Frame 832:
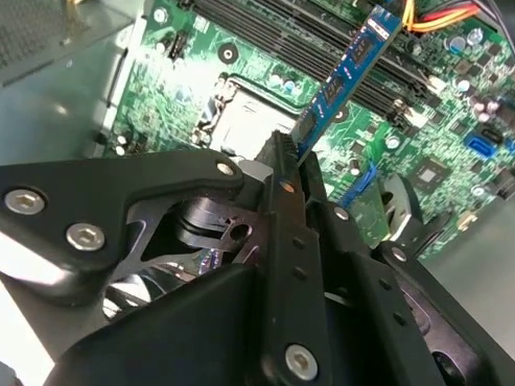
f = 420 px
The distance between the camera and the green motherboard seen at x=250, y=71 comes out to 246 mm.
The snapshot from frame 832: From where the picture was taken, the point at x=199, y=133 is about 267 mm away.
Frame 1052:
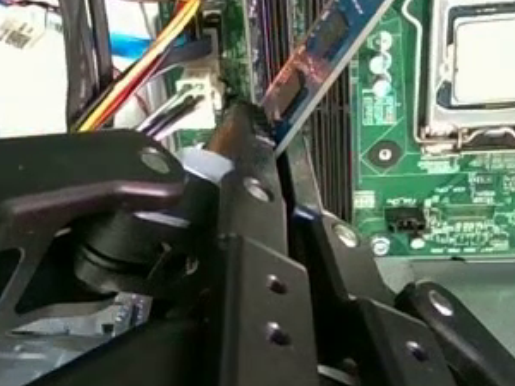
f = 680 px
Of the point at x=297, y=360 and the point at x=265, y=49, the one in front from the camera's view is the point at x=297, y=360.
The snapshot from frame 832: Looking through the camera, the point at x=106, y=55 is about 227 mm away.
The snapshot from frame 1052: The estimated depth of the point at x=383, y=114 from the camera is 261 mm.
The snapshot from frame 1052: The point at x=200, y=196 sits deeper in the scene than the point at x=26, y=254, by 28 mm.
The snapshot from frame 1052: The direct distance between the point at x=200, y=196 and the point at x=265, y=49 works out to 133 mm.
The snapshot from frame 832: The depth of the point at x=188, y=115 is 265 mm.
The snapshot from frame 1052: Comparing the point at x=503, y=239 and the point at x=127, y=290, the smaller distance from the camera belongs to the point at x=127, y=290.
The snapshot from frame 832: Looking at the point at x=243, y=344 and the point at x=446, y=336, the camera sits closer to the point at x=243, y=344.
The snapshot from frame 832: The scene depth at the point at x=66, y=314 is 72 mm.
